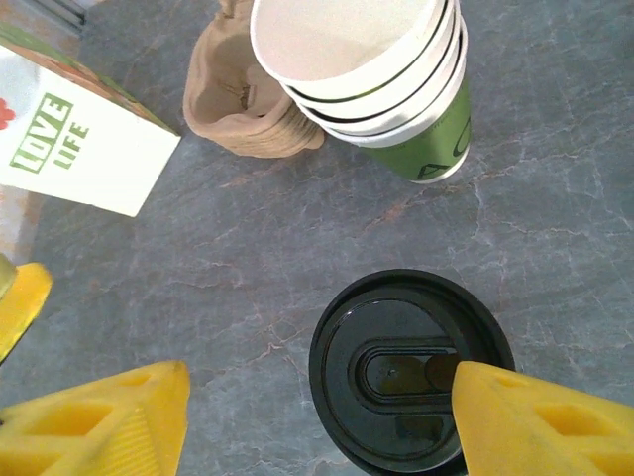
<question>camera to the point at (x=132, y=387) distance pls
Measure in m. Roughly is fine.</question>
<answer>Roughly 0.08 metres</answer>
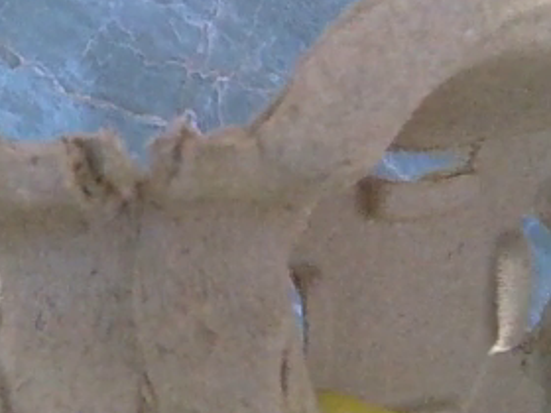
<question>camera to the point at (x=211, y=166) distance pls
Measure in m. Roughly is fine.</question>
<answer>Roughly 0.07 metres</answer>
